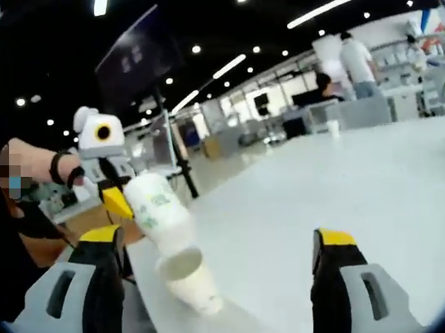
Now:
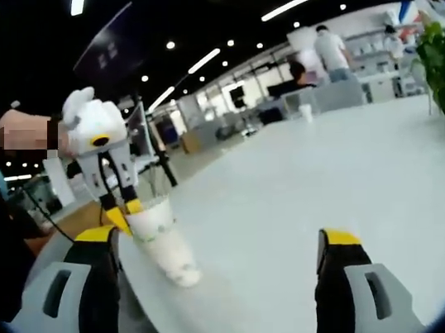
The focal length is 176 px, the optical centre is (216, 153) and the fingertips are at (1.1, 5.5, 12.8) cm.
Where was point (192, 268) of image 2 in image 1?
[215, 298]
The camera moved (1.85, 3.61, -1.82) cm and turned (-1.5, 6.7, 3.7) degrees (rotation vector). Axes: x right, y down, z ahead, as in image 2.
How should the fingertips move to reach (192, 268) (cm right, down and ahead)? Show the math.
Match in image 1: (215, 298)
Lens distortion: too large to triangulate
Estimated depth: about 21.7 cm
Right of the camera: about -3.6 cm
Down from the camera: about 17.1 cm
Offset = (right, down, depth) - fingertips = (-3.6, 17.1, 21.7) - (1.1, 5.5, 12.8) = (-4.7, 11.6, 8.9) cm
Between the fingers? no
